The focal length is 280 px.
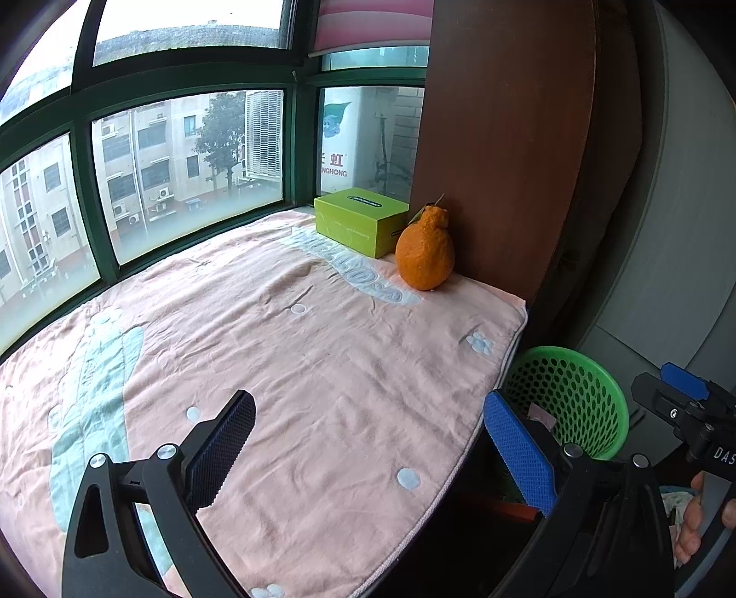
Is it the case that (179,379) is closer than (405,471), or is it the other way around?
(405,471)

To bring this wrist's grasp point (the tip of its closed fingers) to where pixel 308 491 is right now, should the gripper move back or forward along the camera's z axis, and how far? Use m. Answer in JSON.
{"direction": "forward", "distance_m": 0.096}

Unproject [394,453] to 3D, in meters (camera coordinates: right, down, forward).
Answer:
(0.028, 0.144, 0.265)

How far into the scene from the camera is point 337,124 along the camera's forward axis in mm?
903

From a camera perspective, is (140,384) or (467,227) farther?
(467,227)

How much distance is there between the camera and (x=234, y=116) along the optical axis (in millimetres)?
567

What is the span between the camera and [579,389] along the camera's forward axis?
452mm

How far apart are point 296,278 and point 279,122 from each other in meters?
0.555

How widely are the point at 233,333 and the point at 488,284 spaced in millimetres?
456

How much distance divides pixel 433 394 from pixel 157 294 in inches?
20.73

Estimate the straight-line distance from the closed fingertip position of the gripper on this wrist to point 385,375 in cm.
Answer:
22.5

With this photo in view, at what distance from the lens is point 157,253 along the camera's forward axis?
56.0 cm

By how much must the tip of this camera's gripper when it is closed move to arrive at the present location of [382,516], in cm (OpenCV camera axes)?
(1.5, 15.2, 8.1)

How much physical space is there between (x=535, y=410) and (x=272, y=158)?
3.109ft

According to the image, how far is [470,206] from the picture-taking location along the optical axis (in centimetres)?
46.4

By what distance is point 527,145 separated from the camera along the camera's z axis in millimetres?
342

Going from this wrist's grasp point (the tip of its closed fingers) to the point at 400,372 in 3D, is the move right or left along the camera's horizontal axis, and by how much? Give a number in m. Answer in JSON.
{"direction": "right", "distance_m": 0.042}

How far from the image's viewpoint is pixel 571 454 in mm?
61

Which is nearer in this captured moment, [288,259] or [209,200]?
[288,259]

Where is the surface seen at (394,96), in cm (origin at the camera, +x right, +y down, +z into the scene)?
(11.3, -88.9, 90.9)

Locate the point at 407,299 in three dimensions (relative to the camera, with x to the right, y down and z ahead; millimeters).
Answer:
(68, -24, 479)

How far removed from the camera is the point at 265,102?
60.9 cm

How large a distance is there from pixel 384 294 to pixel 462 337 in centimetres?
15.4

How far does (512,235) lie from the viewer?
1.443 feet

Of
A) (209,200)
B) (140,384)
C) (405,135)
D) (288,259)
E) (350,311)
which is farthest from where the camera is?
(405,135)

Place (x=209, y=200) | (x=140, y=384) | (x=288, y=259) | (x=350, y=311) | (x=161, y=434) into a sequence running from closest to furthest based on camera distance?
(x=161, y=434) < (x=140, y=384) < (x=350, y=311) < (x=288, y=259) < (x=209, y=200)

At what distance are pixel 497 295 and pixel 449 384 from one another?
0.782ft
